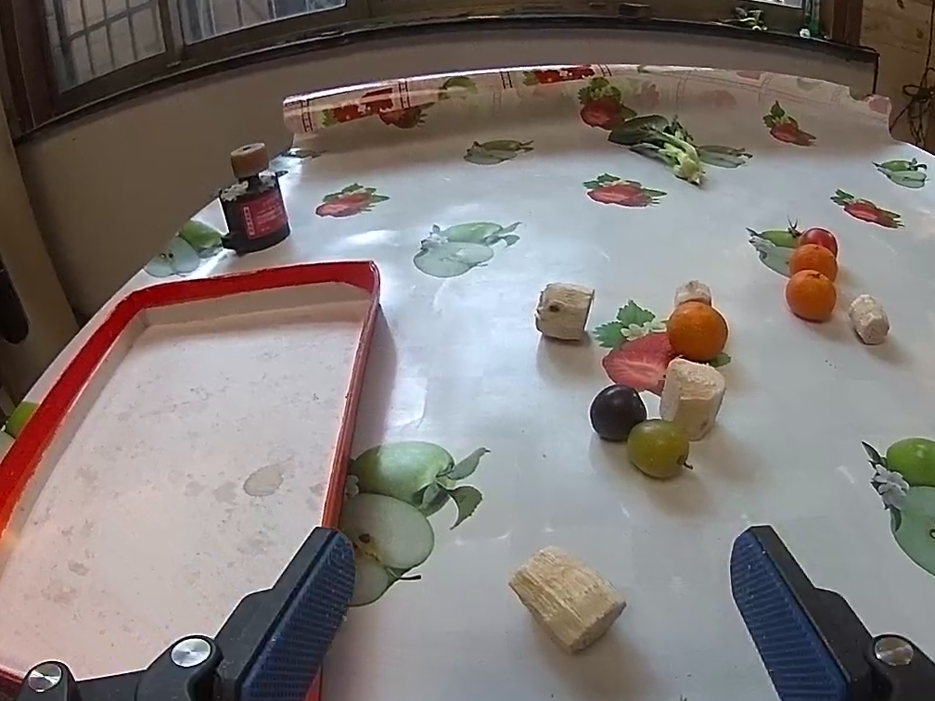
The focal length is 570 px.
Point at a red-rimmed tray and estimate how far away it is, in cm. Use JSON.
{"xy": [118, 531], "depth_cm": 21.6}
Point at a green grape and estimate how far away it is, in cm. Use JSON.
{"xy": [659, 443], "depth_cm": 24.4}
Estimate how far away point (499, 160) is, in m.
0.608
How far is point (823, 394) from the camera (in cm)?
29.6
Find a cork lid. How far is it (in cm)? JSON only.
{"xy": [247, 159], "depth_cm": 41.8}
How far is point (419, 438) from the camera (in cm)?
27.8
